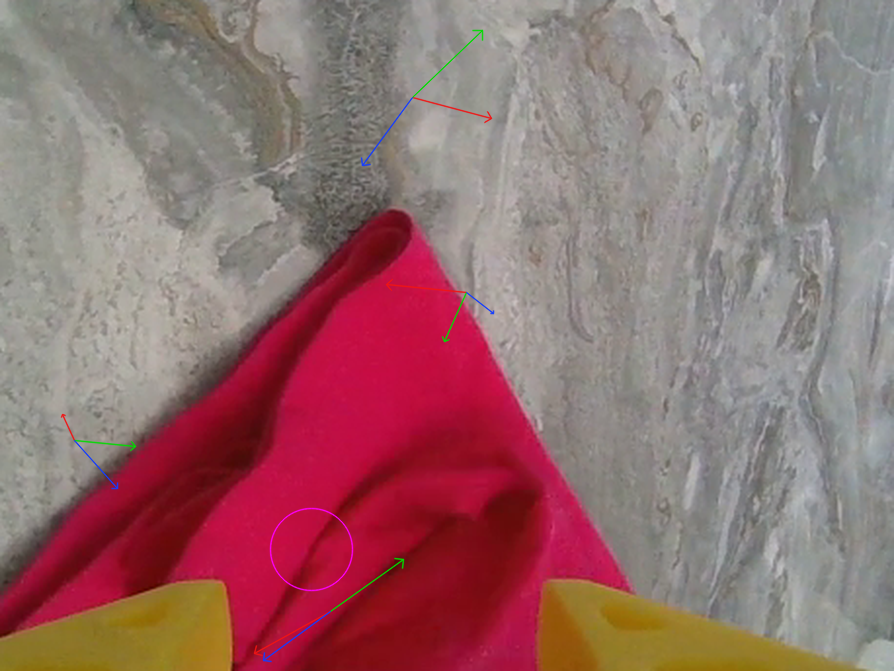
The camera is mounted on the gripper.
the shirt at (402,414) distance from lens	21.9 cm
